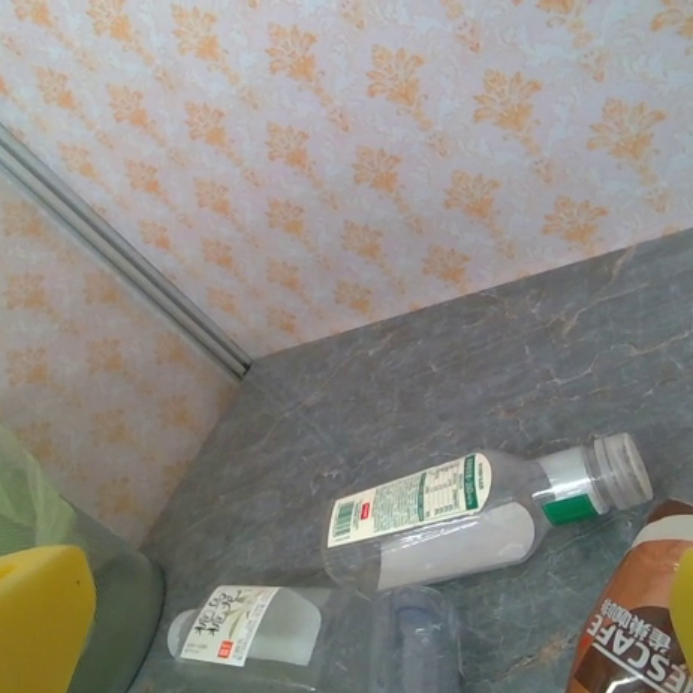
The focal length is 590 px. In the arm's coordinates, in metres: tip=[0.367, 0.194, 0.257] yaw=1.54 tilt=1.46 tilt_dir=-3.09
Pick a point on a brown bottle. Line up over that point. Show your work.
Brown bottle: pixel (644, 651)
Where the gripper would land: below the picture
Offset right in the picture ≈ -0.004 m
Offset up in the picture ≈ 0.069 m
Picture right, in the arm's axes = (cos(yaw), sin(yaw)) = (cos(1.54), sin(1.54)) = (0.031, 1.000)
Picture up, in the arm's axes = (-sin(yaw), cos(yaw)) = (-1.000, 0.031)
Move = offset right × picture right + offset up × picture up = -0.004 × (0.031, 1.000) + 0.069 × (-1.000, 0.031) = (-0.069, -0.002) m
New position = tip + move = (0.367, 0.194) + (-0.069, -0.002) = (0.298, 0.192) m
Length of the move = √((-0.069)² + (-0.002)²) = 0.069 m
Lined up before the move (within 0.02 m)? 0.069 ≥ 0.02, so no
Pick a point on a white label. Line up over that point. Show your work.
White label: pixel (249, 629)
Where the gripper would land: below the picture
Offset right in the picture ≈ -0.247 m
Offset up in the picture ≈ 0.164 m
Picture right, in the arm's axes = (cos(yaw), sin(yaw)) = (cos(1.54), sin(1.54)) = (0.031, 1.000)
Picture up, in the arm's axes = (-sin(yaw), cos(yaw)) = (-1.000, 0.031)
Move = offset right × picture right + offset up × picture up = -0.247 × (0.031, 1.000) + 0.164 × (-1.000, 0.031) = (-0.172, -0.242) m
New position = tip + move = (0.367, 0.194) + (-0.172, -0.242) = (0.195, -0.048) m
Length of the move = √((-0.172)² + (-0.242)²) = 0.297 m
Lined up before the move (within 0.02 m)? 0.297 ≥ 0.02, so no
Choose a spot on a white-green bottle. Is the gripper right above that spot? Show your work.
White-green bottle: pixel (442, 517)
Where the gripper would land: below the picture
Offset right in the picture ≈ -0.084 m
Offset up in the picture ≈ 0.172 m
Picture right, in the arm's axes = (cos(yaw), sin(yaw)) = (cos(1.54), sin(1.54)) = (0.031, 1.000)
Picture up, in the arm's axes = (-sin(yaw), cos(yaw)) = (-1.000, 0.031)
Move = offset right × picture right + offset up × picture up = -0.084 × (0.031, 1.000) + 0.172 × (-1.000, 0.031) = (-0.175, -0.079) m
New position = tip + move = (0.367, 0.194) + (-0.175, -0.079) = (0.192, 0.115) m
Length of the move = √((-0.175)² + (-0.079)²) = 0.192 m
Lined up (within 0.02 m)? 0.192 ≥ 0.02, so no
